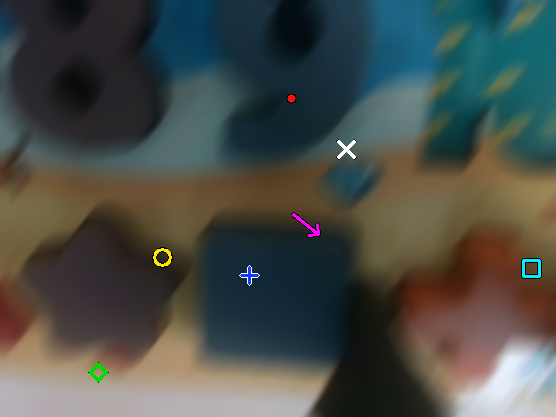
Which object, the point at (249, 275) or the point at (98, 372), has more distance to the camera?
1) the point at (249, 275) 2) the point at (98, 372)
2)
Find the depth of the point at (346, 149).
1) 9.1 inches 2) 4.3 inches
2)
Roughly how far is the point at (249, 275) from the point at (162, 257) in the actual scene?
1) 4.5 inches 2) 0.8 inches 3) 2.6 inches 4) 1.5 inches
2)
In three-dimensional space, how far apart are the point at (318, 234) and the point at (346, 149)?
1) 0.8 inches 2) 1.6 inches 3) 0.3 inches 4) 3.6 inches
1)
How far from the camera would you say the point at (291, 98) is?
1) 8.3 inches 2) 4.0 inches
2)
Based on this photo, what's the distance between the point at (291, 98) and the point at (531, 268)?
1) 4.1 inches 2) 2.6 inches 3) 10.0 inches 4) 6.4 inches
2)
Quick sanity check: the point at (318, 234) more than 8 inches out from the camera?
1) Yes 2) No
2)
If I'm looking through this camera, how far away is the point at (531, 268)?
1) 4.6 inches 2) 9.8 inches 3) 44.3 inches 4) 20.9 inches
1)
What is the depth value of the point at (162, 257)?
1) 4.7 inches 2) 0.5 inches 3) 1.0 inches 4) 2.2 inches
1)
